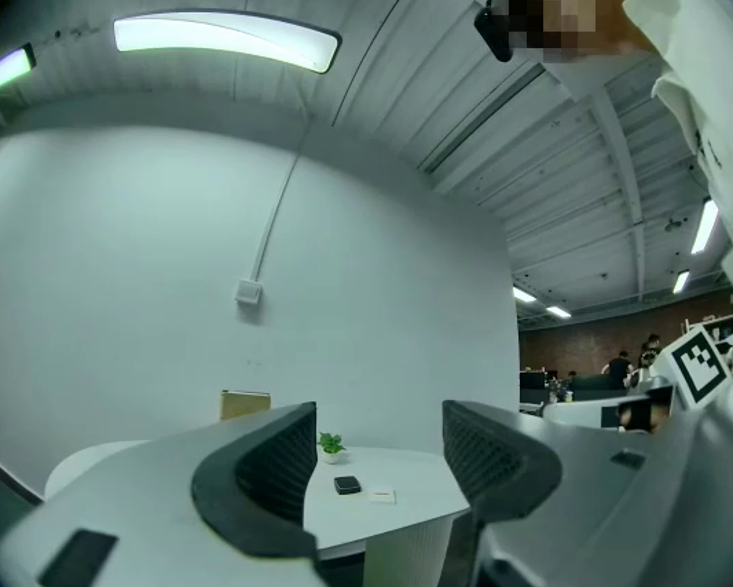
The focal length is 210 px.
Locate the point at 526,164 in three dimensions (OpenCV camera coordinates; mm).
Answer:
(1247, -1051, 1229)

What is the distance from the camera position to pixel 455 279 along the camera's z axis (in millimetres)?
1344

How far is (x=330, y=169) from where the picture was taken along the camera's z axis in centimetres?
114.1

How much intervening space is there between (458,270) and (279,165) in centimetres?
131.2

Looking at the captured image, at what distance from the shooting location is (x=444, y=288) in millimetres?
1279

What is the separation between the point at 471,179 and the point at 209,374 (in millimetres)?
2157

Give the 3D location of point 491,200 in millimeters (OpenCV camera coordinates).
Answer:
(1180, -909, 1687)

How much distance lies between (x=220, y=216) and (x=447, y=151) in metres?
1.547

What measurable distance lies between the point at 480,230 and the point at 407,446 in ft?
5.776

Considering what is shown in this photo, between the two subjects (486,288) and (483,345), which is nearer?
(483,345)

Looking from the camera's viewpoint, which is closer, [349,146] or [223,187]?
[223,187]

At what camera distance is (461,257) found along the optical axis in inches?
56.49

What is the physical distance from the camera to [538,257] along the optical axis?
7.820 feet

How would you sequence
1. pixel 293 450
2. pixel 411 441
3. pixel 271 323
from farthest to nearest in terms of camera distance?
pixel 411 441 > pixel 271 323 > pixel 293 450

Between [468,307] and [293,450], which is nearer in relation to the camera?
[293,450]

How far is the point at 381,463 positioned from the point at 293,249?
97.2 cm

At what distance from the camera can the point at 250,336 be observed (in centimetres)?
77.8

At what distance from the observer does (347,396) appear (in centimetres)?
87.0

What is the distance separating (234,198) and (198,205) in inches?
6.79

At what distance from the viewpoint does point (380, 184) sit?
1.275 metres

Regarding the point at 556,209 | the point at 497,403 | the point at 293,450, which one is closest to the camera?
the point at 293,450

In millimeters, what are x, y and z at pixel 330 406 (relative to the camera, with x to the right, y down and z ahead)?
(-161, 489, 831)

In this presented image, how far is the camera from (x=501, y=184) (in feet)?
4.908
